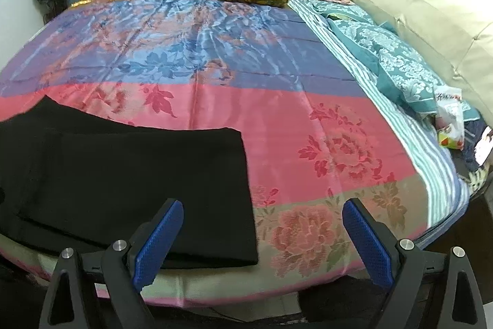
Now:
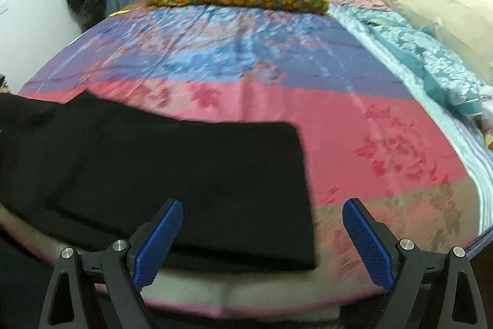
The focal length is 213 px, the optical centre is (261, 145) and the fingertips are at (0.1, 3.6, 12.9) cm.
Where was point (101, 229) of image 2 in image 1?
[72, 237]
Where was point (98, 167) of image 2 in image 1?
[63, 177]
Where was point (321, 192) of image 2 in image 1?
[263, 193]
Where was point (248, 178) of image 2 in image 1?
[195, 183]
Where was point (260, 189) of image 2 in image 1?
[206, 193]
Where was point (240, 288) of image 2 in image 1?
[195, 282]
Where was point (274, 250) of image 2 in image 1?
[221, 248]
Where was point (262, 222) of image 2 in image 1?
[209, 223]
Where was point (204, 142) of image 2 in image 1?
[156, 149]
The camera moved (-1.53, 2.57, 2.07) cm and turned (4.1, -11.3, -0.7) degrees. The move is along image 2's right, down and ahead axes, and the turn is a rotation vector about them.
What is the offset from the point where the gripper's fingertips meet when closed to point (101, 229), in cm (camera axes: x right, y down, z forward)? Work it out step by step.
Match in image 1: (72, 237)
Lens distortion: too large to triangulate
Estimated depth ≈ 15.7 cm
Right of the camera ≈ -16.1 cm
Down from the camera ≈ 8.5 cm
From the fingertips = (right, down, depth) − fingertips = (-16.1, 8.5, 15.7) − (0.1, 3.6, 12.9) = (-16.2, 4.9, 2.8) cm
Would the fingertips close on that exact spot? no
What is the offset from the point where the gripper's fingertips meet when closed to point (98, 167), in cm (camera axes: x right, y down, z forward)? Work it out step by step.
Match in image 1: (63, 177)
Lens distortion: too large to triangulate
Estimated depth ≈ 19.6 cm
Right of the camera ≈ -19.2 cm
Down from the camera ≈ 2.5 cm
From the fingertips = (right, down, depth) − fingertips = (-19.2, 2.5, 19.6) − (0.1, 3.6, 12.9) = (-19.3, -1.1, 6.7) cm
Would the fingertips close on that exact spot? no
